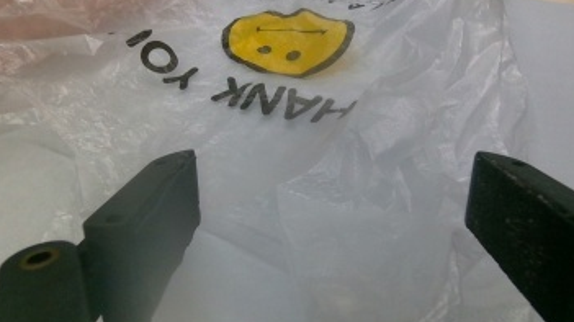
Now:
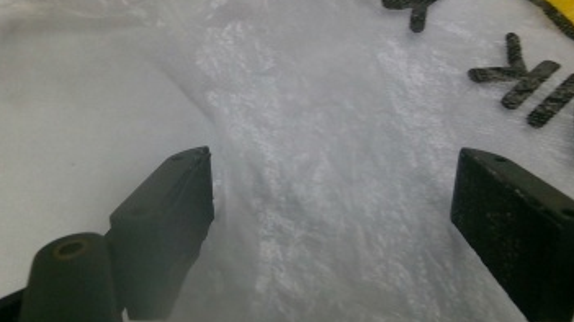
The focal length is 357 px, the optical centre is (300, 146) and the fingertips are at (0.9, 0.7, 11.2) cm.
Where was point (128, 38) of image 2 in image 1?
[12, 136]
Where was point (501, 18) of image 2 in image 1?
[226, 73]
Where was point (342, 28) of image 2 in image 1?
[140, 96]
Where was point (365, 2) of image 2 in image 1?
[152, 82]
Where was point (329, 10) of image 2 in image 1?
[131, 89]
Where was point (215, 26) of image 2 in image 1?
[63, 106]
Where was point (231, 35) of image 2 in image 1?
[73, 108]
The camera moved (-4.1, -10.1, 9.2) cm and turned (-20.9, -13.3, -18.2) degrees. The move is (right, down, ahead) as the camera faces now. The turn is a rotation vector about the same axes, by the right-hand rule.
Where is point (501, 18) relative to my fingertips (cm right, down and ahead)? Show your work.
Same point in image 1: (226, 73)
Lens distortion: small
With the camera's turn undone = (226, 73) rotated by (20.9, 13.3, 18.2) degrees = (358, -87)
Shift in x = 358 − 501 = -143 px
Pixels from centre = 358 − 300 = 58 px
Depth = (focal length × move right − pixels from centre × move ahead) / shift = (357 × (-4.1) − 58 × 9.2) / (-143) = (-1463.7 − 533.6) / (-143) = -1997.3 / (-143) = 14.0 cm
Right of the camera = (x − centre x) × depth / focal length = (501 − 300) × 14.0 / 357 = 7.9 cm
Down from the camera = (y − centre y) × depth / focal length = (18 − 146) × 14.0 / 357 = -5.0 cm
Offset = (right, down, depth) − fingertips = (7.9, -5.0, 14.0) − (0.9, 0.7, 11.2) = (7.0, -5.7, 2.8) cm
Would the fingertips close on that exact spot? no
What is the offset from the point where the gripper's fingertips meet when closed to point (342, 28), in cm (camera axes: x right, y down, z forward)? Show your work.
Same point in image 1: (140, 96)
Lens distortion: small
With the camera's turn undone = (140, 96) rotated by (20.9, 13.3, 18.2) degrees = (262, -81)
Shift in y = -81 − 28 = -109 px
Pixels from centre = -81 − 146 = -227 px
Depth = (focal length × move down − pixels from centre × move ahead) / shift = (357 × (-10.1) − (-227) × 9.2) / (-109) = (-3605.7 − (-2088.4)) / (-109) = -1517.3 / (-109) = 13.9 cm
Right of the camera = (x − centre x) × depth / focal length = (342 − 300) × 13.9 / 357 = 1.6 cm
Down from the camera = (y − centre y) × depth / focal length = (28 − 146) × 13.9 / 357 = -4.6 cm
Offset = (right, down, depth) − fingertips = (1.6, -4.6, 13.9) − (0.9, 0.7, 11.2) = (0.7, -5.3, 2.7) cm
Would the fingertips close on that exact spot? no
